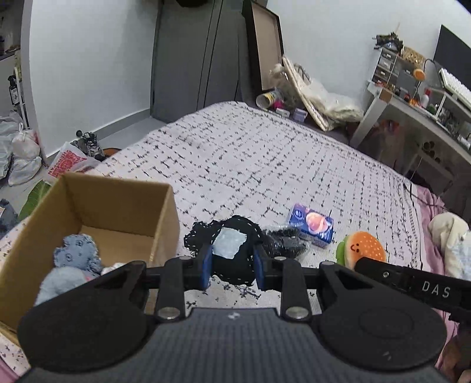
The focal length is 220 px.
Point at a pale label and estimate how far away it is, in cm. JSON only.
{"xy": [231, 247], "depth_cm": 14.8}
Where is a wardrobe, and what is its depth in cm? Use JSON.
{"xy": [200, 59], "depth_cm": 117.5}
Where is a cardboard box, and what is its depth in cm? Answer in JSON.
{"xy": [124, 206], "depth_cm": 24.0}
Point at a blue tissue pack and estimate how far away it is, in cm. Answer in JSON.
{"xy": [312, 225], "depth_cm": 30.5}
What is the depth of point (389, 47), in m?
0.598
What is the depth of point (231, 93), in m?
1.221
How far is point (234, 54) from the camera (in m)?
1.068
